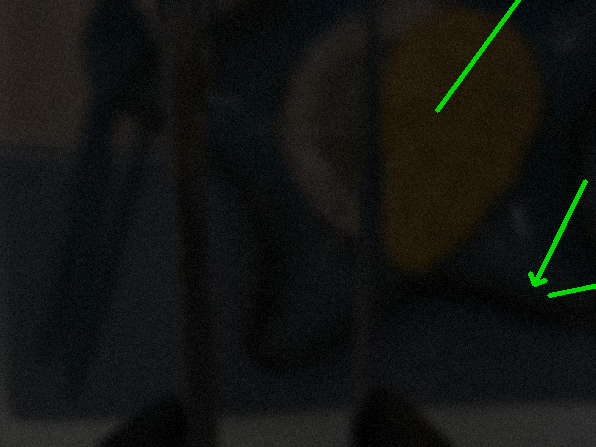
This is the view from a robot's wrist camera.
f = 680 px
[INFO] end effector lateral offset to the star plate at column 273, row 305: Left by 6 mm.
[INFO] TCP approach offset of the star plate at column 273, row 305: 98 mm.
